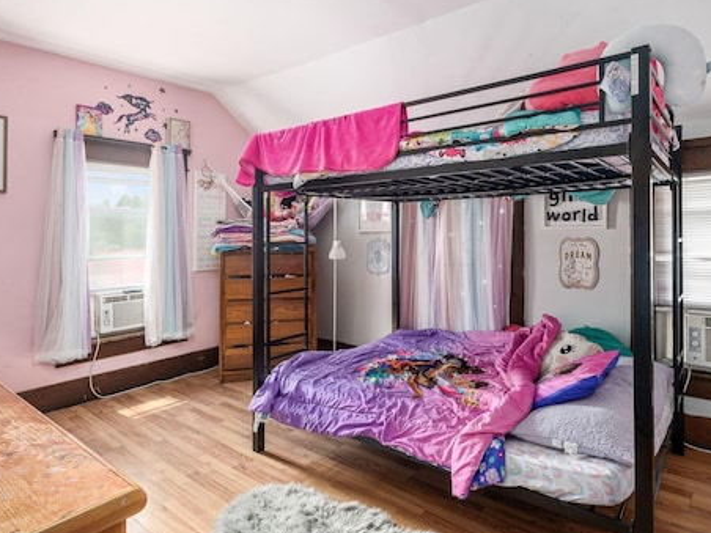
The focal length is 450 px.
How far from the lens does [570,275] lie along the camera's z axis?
3.07 m

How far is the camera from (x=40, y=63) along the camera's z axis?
3.28 m

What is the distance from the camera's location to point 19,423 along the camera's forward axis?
107cm

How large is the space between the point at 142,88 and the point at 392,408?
3.34 meters

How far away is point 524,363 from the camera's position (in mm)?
2376

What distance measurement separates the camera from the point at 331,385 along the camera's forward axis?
2461 mm

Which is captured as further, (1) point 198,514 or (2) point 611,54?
(1) point 198,514

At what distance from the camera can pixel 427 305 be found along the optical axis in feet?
12.2

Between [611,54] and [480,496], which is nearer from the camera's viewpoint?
[611,54]

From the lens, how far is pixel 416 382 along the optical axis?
243 cm

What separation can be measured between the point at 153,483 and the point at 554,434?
2029mm

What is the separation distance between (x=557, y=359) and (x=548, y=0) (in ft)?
6.18

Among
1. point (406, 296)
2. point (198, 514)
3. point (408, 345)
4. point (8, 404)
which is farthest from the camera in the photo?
point (406, 296)

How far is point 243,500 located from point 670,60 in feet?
8.46

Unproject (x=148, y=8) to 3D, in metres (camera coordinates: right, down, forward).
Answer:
(-1.22, -1.53, 2.66)

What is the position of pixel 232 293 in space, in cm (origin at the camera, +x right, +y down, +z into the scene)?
(-108, 23, 401)

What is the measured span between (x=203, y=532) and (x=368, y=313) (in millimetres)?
2540

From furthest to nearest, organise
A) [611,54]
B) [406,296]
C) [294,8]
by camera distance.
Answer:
1. [406,296]
2. [294,8]
3. [611,54]

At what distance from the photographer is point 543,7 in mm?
2244

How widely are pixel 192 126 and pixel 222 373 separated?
7.35 ft

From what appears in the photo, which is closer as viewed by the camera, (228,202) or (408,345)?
(408,345)

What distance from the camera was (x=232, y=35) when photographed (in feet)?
9.76

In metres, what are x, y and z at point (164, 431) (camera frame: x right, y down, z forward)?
(-1.25, 1.09, 3.07)
